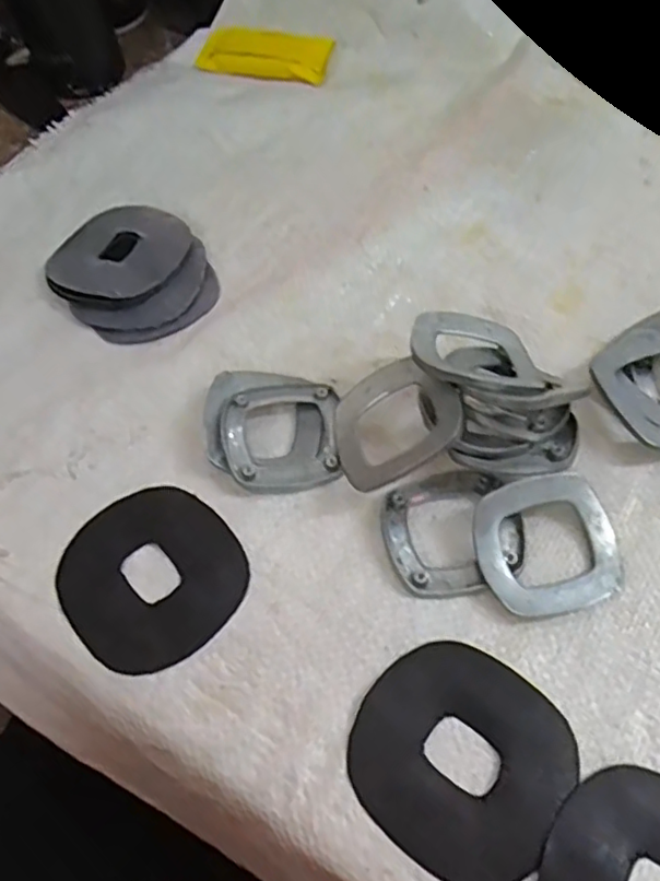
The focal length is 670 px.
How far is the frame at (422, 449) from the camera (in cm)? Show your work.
Edges: (340, 466), (459, 394)
Actual span ≈ 6.4 cm
Span in pixels = √((459 − 340)² + (466 − 394)²) = 139 px
Depth = focal length × actual span ÷ span in pixels = 670 × 6.4 ÷ 139 = 30.8 cm
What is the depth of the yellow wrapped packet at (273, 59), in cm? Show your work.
Edges: (203, 46), (328, 62)
Actual span ≈ 9.5 cm
Span in pixels = √((328 − 203)² + (62 − 46)²) = 126 px
Depth = focal length × actual span ÷ span in pixels = 670 × 9.5 ÷ 126 = 50.5 cm
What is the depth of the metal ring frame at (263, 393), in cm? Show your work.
Edges: (205, 432), (334, 432)
Actual span ≈ 6.4 cm
Span in pixels = 334 − 205 = 129 px
Depth = focal length × actual span ÷ span in pixels = 670 × 6.4 ÷ 129 = 33.2 cm
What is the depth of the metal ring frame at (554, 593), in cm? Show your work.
Edges: (474, 545), (618, 545)
Actual span ≈ 6.3 cm
Span in pixels = 618 − 474 = 144 px
Depth = focal length × actual span ÷ span in pixels = 670 × 6.3 ÷ 144 = 29.3 cm
